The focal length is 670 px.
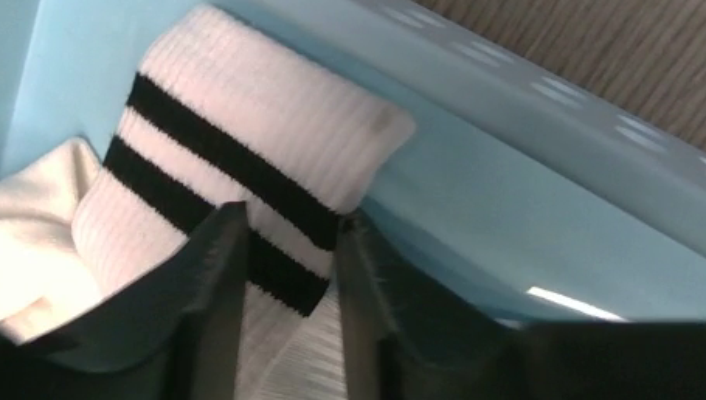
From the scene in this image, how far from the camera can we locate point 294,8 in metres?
0.075

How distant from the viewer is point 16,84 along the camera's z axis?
0.673 ft

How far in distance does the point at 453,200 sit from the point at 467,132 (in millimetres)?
16

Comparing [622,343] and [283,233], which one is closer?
[622,343]

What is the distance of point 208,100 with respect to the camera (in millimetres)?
151

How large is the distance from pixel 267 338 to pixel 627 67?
97 millimetres

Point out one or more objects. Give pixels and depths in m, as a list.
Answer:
- sock (250, 141): 0.149 m
- basket (460, 109): 0.071 m

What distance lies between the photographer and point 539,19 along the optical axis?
0.144 meters

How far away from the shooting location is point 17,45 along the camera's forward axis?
19.7cm

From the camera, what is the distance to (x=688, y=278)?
0.142 metres

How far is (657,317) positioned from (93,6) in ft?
0.543

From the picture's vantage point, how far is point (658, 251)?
14.3cm

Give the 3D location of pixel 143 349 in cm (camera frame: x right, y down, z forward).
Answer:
(-2.3, 1.6, 7.2)

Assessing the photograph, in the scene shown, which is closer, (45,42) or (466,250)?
(466,250)

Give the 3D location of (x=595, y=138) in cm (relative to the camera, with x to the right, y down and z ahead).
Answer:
(2.3, -0.6, 6.7)

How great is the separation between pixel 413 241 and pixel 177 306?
8.5 cm

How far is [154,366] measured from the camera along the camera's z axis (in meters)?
0.062

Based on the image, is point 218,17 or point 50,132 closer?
point 218,17
